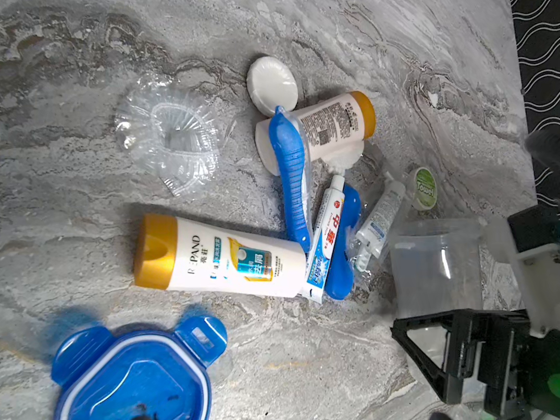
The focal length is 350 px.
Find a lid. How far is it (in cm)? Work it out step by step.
Pixel: (141, 375)
Edges: (59, 400), (210, 406)
Size in the image = √((210 − 59)² + (406 − 400)²) = 151 px
Real size ≈ 8.4 cm
Depth = focal length × real size / size in the image = 350 × 8.4 / 151 = 19.5 cm
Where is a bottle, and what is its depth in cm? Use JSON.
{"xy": [190, 256], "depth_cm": 21.5}
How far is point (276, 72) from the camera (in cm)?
28.9
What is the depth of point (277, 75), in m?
0.289
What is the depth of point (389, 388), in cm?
34.2
